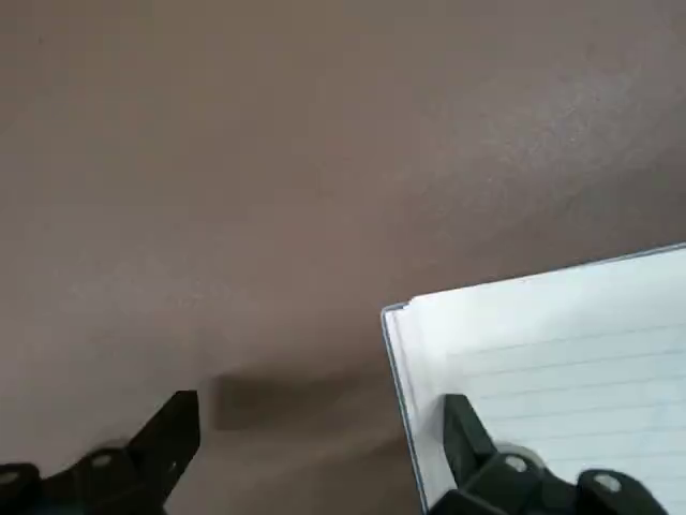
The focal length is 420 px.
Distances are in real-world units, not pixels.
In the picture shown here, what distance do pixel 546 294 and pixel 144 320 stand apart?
5.84 inches

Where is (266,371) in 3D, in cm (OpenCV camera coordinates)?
(-3.0, 4.1, 15.8)

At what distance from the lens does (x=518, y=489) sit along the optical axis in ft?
0.282

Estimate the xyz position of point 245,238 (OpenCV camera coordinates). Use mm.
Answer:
(-37, -9, 158)

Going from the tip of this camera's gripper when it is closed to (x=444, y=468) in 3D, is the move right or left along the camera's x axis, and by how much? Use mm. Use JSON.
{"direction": "right", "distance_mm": 44}

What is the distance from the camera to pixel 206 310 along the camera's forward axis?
0.524 feet

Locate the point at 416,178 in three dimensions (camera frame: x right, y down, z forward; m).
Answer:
(0.026, -0.031, 0.150)

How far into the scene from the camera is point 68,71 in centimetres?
16.5

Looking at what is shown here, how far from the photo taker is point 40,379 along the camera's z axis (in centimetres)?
16.6

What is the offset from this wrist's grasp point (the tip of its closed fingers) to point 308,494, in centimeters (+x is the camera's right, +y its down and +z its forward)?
(-0.6, 3.7, 0.1)

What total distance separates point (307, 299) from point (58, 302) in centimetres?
10.1

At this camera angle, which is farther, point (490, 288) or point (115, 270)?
point (115, 270)

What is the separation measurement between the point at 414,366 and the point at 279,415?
55mm

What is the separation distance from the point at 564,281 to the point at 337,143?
0.093m

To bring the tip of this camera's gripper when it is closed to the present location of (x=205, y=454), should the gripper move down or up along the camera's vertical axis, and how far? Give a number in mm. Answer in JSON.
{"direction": "down", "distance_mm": 23}

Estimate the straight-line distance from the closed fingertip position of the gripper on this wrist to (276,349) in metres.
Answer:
0.025

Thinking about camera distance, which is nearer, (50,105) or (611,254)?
(611,254)

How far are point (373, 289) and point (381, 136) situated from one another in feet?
0.183

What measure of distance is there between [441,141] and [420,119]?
0.035ft

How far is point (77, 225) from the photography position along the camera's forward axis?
0.541 ft

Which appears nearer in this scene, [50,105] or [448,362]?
[448,362]

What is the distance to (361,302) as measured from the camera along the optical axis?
0.153 m

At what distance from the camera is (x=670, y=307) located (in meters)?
0.133

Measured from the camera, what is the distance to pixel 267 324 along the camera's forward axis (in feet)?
0.516

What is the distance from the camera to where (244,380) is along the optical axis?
159 millimetres
